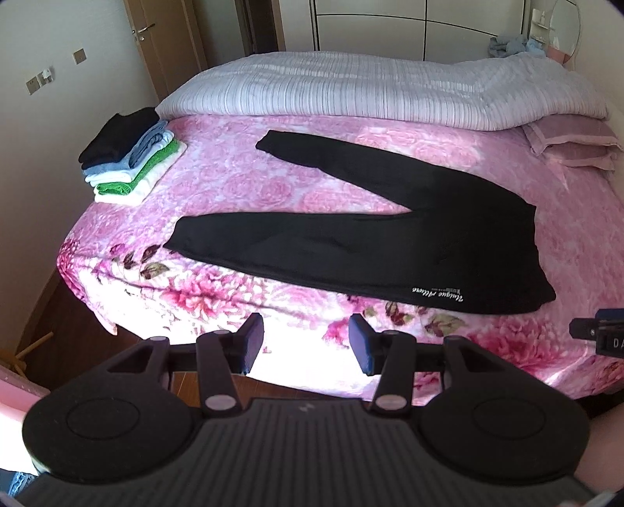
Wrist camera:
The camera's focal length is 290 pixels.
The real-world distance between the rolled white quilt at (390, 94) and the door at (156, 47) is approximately 193.6 cm.
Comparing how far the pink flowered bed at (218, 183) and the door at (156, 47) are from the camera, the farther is the door.
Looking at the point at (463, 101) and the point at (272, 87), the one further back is the point at (272, 87).
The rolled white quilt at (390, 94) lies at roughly 91.6 cm from the camera.
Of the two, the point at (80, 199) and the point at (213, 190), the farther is the point at (80, 199).
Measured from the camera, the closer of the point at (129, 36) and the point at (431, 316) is the point at (431, 316).
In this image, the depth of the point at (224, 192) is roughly 77.9 cm.
